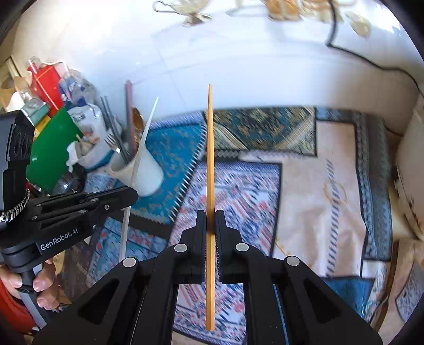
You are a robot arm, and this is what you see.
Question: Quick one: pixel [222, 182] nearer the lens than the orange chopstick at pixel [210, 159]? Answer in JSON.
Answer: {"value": false}

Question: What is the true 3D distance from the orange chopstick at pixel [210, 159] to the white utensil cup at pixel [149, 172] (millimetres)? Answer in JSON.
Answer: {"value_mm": 208}

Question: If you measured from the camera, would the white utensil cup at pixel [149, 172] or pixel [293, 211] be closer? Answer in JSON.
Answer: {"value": "pixel [293, 211]"}

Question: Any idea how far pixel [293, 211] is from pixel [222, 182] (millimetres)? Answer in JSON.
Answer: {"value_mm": 139}

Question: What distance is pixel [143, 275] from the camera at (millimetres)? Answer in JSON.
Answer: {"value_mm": 60}

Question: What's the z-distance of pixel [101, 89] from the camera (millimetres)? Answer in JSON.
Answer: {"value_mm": 363}

